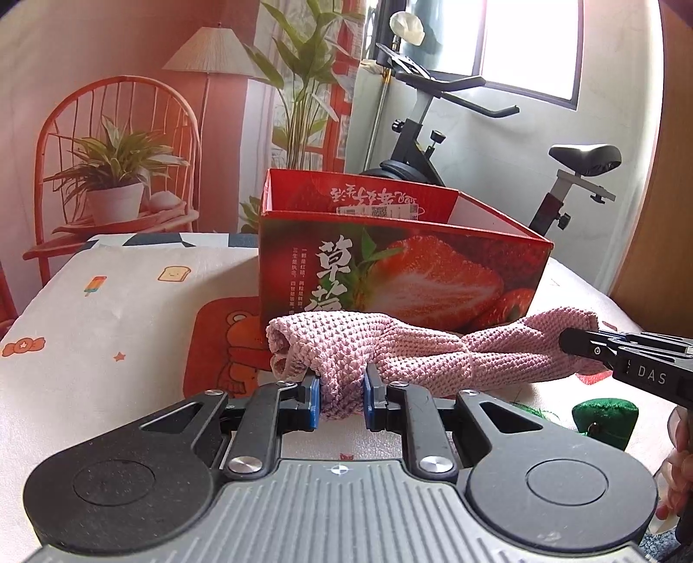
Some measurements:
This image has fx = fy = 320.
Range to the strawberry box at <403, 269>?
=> 28.2 cm
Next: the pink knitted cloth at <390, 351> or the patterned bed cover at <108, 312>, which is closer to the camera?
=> The pink knitted cloth
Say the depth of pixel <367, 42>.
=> 142.8 cm
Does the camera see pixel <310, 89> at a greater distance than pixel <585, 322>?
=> Yep
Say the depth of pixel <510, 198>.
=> 113.2 cm
